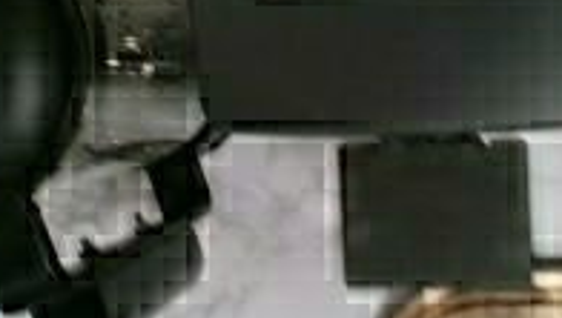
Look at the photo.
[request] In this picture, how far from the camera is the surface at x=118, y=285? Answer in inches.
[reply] roughly 12 in
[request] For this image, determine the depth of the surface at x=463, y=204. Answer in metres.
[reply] roughly 0.28 m
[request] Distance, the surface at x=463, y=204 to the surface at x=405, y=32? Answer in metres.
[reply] roughly 0.07 m
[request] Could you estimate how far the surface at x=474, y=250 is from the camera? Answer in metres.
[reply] roughly 0.28 m
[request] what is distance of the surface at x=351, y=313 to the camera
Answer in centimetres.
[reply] roughly 44 cm
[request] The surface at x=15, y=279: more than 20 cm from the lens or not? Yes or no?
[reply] yes
